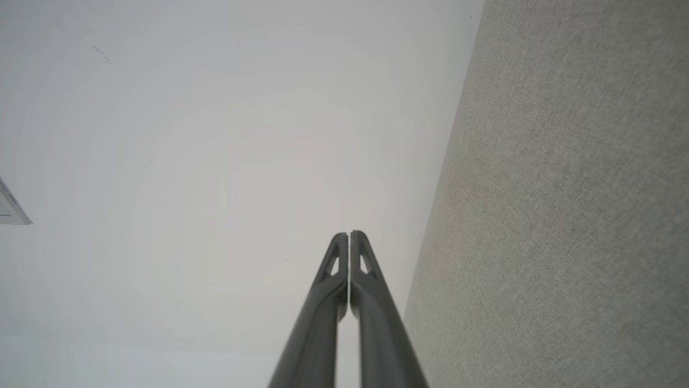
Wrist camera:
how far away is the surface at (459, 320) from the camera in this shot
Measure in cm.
27.2 centimetres
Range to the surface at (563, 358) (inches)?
6.0 inches
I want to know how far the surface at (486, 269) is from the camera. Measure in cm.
23.0 centimetres
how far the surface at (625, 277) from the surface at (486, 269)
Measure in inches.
4.4 inches
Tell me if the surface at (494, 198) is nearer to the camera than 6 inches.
no
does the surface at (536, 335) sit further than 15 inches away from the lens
no
